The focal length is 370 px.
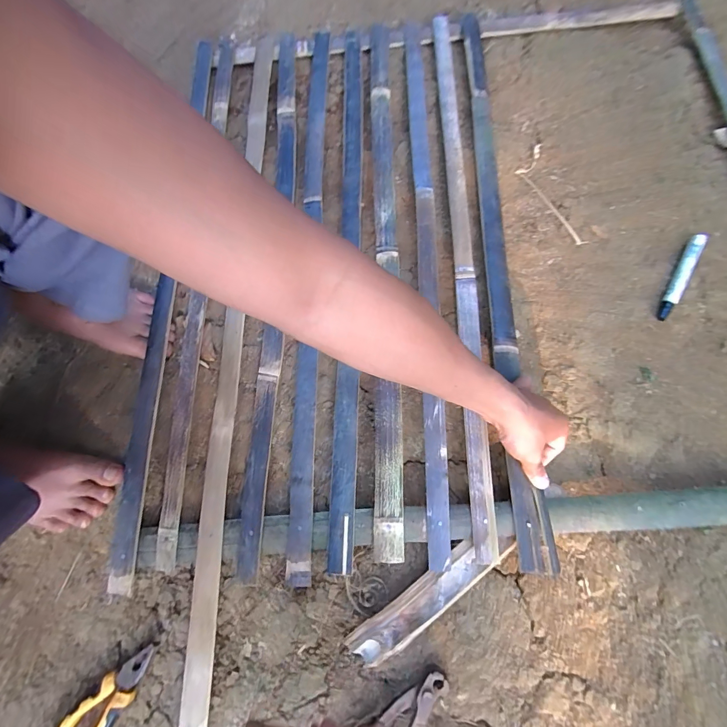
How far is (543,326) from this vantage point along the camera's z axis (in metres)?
0.531

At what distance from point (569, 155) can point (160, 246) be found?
25.76 inches

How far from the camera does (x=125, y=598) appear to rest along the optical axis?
46.5 cm

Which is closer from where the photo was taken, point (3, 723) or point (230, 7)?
point (3, 723)

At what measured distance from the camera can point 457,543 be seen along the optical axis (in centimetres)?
44.5

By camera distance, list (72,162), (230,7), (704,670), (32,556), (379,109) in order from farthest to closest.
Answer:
(230,7) > (379,109) > (32,556) > (704,670) > (72,162)

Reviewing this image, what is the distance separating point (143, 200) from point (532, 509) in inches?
18.49

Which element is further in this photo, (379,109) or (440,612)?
(379,109)

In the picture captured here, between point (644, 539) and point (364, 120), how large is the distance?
29.94 inches

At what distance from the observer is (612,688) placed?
1.353ft

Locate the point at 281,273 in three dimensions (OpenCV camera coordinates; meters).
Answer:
(-0.047, -0.051, 0.209)

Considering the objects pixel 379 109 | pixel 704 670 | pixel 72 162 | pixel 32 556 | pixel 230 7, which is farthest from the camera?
pixel 230 7

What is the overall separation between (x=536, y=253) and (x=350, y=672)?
1.988 ft

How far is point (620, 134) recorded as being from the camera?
0.598m

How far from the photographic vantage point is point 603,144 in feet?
1.939

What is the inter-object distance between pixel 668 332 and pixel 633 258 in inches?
4.61

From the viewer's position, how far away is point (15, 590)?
0.483 metres

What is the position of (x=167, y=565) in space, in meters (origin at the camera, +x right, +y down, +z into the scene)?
(-0.237, 0.244, 0.446)

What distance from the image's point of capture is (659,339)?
51.0cm

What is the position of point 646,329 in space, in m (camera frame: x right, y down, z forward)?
(0.394, -0.047, 0.515)

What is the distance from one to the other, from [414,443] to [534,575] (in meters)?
0.210

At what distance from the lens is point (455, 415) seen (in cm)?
51.0
